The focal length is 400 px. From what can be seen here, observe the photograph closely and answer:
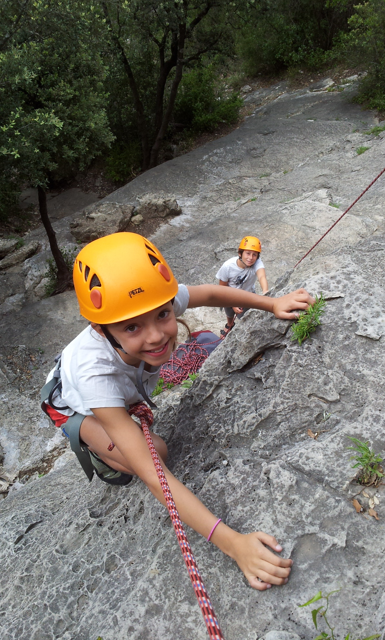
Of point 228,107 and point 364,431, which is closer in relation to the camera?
point 364,431

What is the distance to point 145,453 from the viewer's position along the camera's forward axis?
186 cm

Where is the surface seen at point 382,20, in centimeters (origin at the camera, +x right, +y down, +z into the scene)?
(606, -959, 1289)

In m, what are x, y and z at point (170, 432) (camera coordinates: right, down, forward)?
(-0.15, 0.77, 2.78)

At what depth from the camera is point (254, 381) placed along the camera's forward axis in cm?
254

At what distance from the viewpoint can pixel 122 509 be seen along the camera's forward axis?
2.41 meters

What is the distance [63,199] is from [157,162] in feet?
14.3

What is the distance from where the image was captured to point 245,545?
1.61m

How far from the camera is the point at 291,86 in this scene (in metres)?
18.3

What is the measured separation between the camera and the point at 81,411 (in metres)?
2.37

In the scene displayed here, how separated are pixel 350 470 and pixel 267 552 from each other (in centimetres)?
51

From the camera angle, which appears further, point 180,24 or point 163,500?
point 180,24

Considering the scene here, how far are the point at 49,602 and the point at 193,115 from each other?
61.7ft

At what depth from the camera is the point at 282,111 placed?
15.9 m

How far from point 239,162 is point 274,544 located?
1353 centimetres

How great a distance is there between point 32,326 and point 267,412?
7.76 metres

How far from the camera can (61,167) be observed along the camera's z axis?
1702cm

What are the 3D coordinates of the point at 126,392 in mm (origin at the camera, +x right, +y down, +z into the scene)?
(-363, 400, 2231)

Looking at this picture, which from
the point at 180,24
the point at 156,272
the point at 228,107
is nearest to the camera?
the point at 156,272

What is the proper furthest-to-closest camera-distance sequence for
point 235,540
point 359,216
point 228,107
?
point 228,107
point 359,216
point 235,540

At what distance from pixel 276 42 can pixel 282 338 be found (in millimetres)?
21721

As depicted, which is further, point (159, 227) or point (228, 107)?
point (228, 107)

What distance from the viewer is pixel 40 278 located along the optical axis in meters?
11.7
